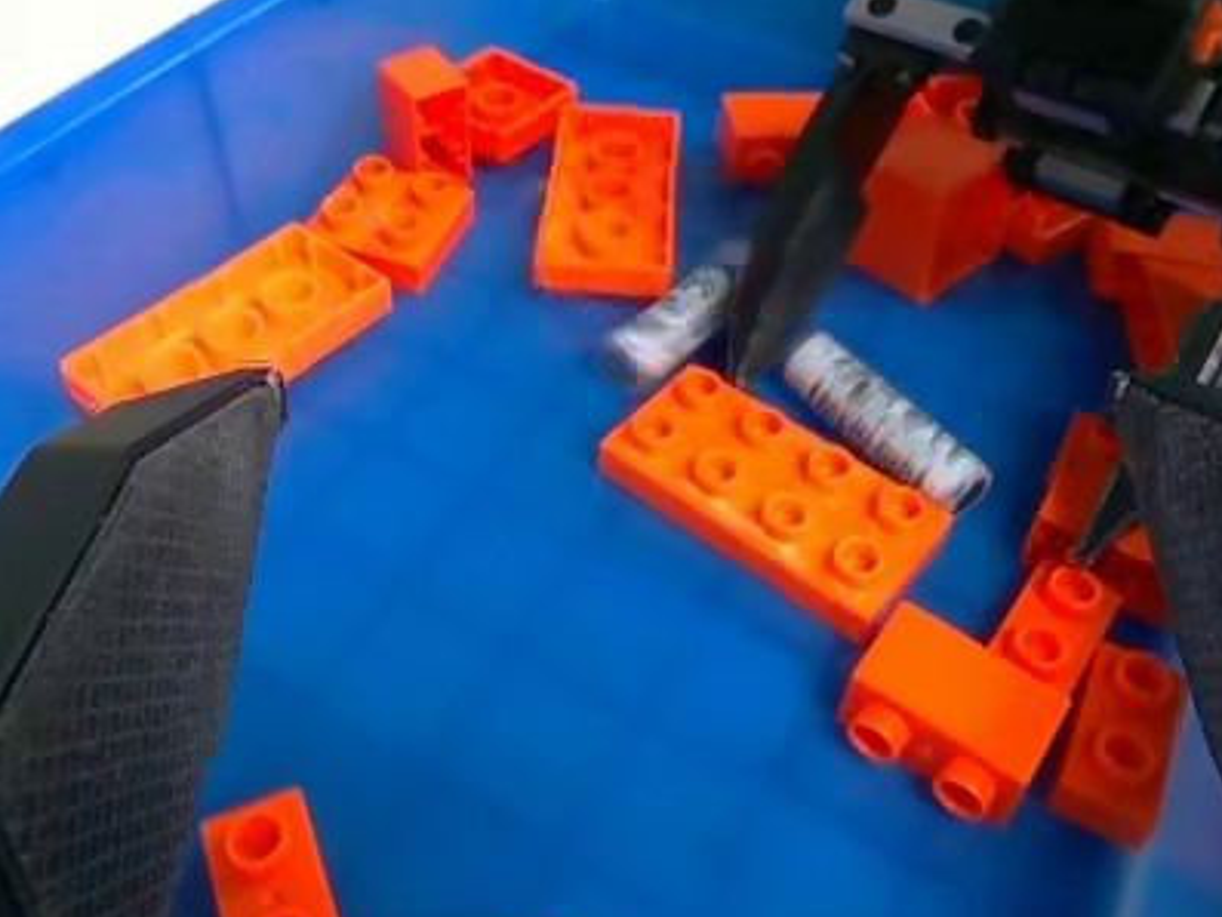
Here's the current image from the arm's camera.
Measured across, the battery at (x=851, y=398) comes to 15 mm.
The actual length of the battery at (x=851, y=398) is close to 46 mm.
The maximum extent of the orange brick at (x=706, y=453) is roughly 59 mm.
